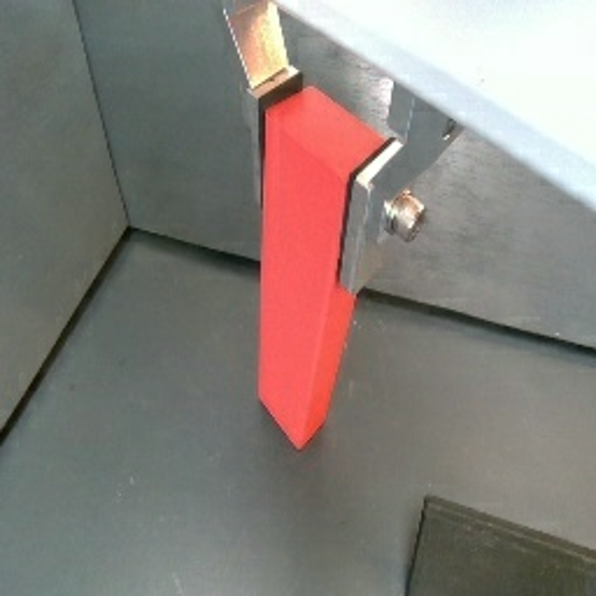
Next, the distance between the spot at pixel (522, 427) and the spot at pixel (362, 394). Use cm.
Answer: 10.5 centimeters
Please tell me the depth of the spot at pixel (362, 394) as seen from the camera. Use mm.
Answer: 247 millimeters
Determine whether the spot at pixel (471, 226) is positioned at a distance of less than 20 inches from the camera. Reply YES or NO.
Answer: YES
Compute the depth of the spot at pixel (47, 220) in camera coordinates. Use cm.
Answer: 26.7 centimeters
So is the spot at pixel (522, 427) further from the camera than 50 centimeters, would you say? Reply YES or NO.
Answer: NO
